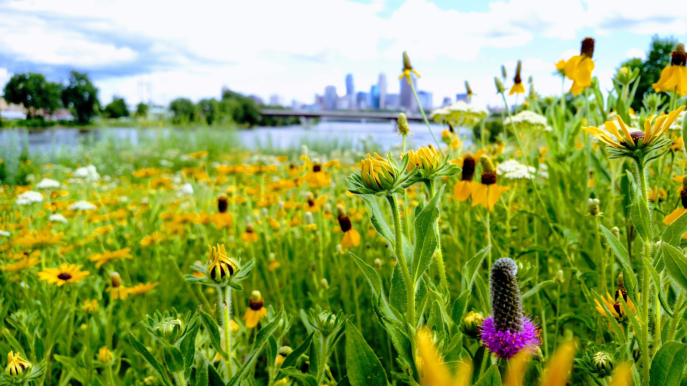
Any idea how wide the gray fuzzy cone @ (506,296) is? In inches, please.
~0.5 inches
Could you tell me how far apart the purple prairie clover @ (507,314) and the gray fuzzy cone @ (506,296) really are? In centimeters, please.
~0.8 centimeters
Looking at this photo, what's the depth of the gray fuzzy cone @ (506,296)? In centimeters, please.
~21.1 centimeters
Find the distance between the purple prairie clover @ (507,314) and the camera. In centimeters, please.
~21.2 centimeters
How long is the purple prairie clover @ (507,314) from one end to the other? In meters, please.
~0.041 meters
